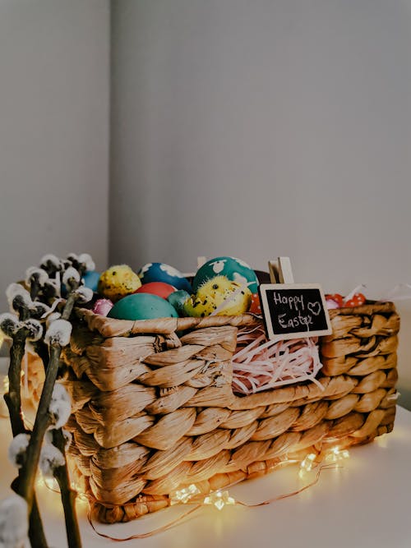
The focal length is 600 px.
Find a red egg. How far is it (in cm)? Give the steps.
Position in the image: (156, 289)
Opposite edges: (136, 289), (175, 289)
Span in pixels = 175 - 136 = 39 px
True span ≈ 3.8 cm
Depth = focal length × true span / span in pixels = 600 × 3.8 / 39 = 58.5 cm
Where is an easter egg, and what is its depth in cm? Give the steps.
Position in the image: (142, 307)
Opposite edges: (111, 309), (173, 307)
Span in pixels = √((173 - 111)² + (309 - 307)²) = 62 px
True span ≈ 5.2 cm
Depth = focal length × true span / span in pixels = 600 × 5.2 / 62 = 50.3 cm
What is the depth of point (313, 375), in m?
0.53
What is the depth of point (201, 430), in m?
0.46
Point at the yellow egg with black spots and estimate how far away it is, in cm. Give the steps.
Position in the image: (219, 298)
Opposite edges: (184, 304), (251, 293)
Span in pixels = √((251 - 184)² + (304 - 293)²) = 68 px
True span ≈ 5.8 cm
Depth = focal length × true span / span in pixels = 600 × 5.8 / 68 = 51.2 cm
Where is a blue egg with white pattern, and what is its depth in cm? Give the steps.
Position in the image: (228, 271)
Opposite edges: (197, 270), (256, 274)
Span in pixels = √((256 - 197)² + (274 - 270)²) = 59 px
True span ≈ 5.6 cm
Depth = focal length × true span / span in pixels = 600 × 5.6 / 59 = 56.9 cm
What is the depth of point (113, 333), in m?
0.42
